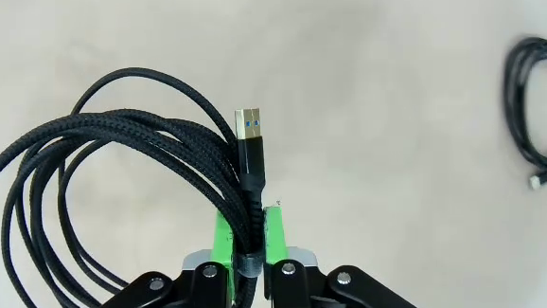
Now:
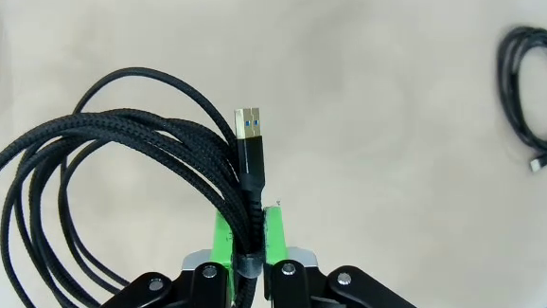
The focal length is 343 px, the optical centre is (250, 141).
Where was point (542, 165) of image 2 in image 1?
[542, 182]
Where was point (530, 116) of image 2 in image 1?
[534, 132]
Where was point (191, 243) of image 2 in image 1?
[171, 250]
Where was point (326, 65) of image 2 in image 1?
[325, 67]
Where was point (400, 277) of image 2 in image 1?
hidden
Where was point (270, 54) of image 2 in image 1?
[264, 52]
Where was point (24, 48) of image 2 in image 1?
[4, 35]
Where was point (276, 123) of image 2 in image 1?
[268, 127]
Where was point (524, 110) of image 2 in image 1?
[529, 125]
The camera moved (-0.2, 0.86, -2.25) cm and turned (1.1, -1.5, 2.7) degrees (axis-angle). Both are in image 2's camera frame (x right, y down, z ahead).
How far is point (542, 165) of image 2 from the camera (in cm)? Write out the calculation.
In image 1: (542, 182)
Lens distortion: too large to triangulate
Depth ~ 30.3 cm
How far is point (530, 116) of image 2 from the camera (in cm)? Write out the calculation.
In image 1: (534, 132)
Lens distortion: too large to triangulate
Depth ~ 31.1 cm
